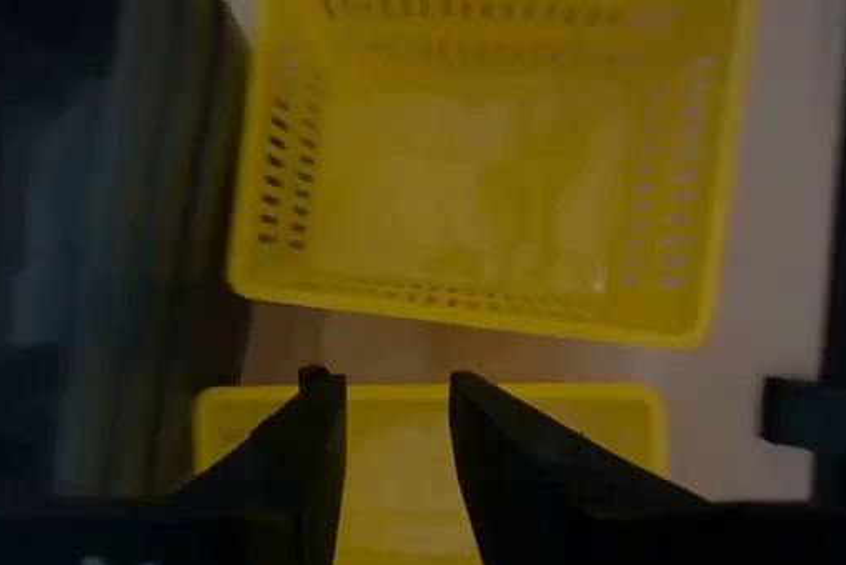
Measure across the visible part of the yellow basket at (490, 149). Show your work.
Physical size ≈ 15.9 cm
Edge pixels: (247, 125), (733, 176)
Apparent size = √((733 - 247)² + (176 - 125)²) = 489 px
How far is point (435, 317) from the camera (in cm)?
18.1
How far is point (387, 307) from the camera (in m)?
0.185
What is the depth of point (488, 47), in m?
0.219
